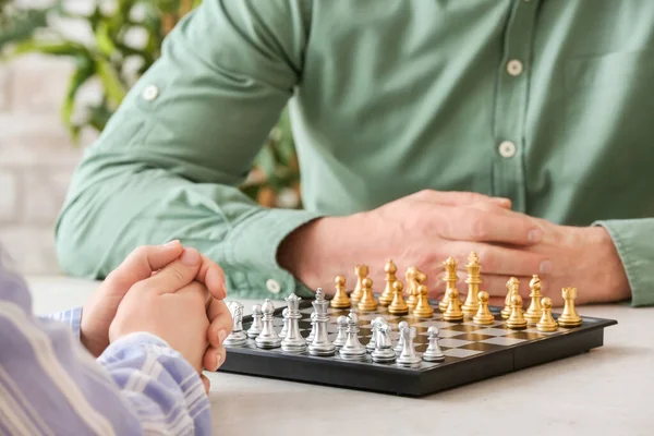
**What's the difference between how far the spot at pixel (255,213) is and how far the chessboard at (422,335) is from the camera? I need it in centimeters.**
36

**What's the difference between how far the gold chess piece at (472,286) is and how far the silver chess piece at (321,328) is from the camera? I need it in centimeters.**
19

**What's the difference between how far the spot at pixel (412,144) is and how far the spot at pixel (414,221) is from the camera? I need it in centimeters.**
25

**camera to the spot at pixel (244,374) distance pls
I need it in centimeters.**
107

